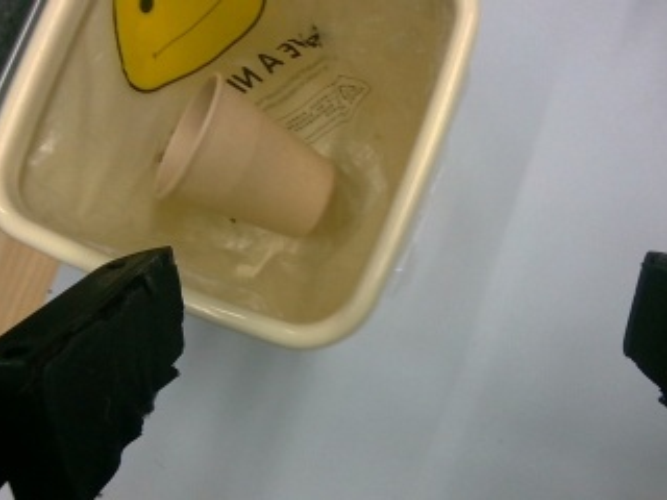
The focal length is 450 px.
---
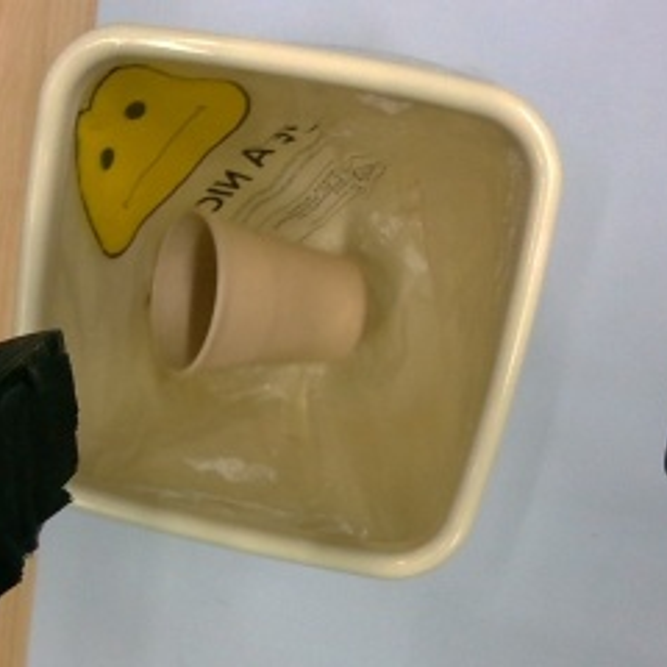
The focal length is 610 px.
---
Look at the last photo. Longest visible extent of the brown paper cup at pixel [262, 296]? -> Somewhere around 9.8 cm.
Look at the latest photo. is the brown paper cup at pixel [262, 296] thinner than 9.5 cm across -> yes
